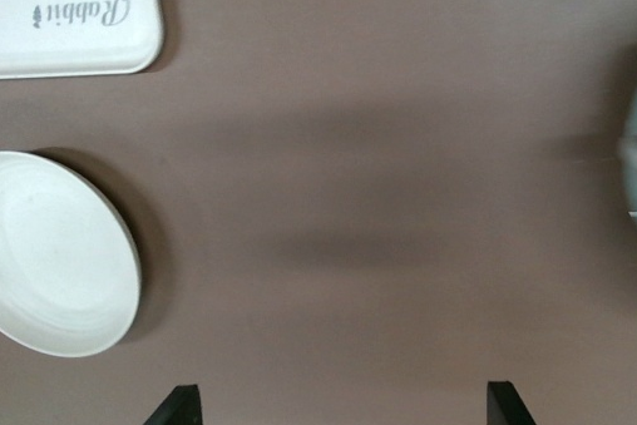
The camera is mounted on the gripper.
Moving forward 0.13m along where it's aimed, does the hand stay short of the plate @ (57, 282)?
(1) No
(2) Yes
(2)
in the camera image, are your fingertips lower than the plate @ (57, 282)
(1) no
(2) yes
(2)
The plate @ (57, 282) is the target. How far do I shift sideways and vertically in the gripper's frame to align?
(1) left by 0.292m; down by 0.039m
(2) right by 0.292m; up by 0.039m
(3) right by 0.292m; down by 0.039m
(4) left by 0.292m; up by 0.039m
(1)
